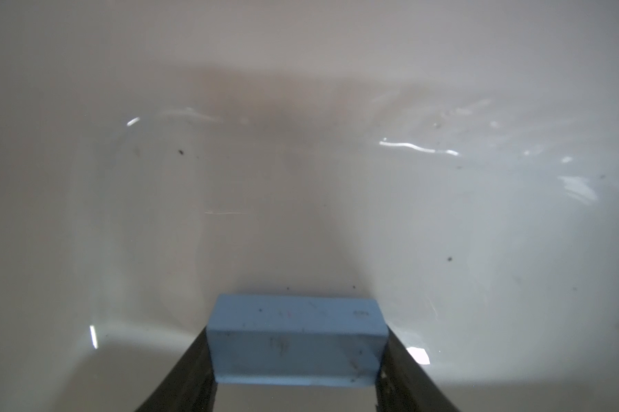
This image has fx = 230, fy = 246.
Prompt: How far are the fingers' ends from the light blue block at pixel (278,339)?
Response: 2.2 centimeters

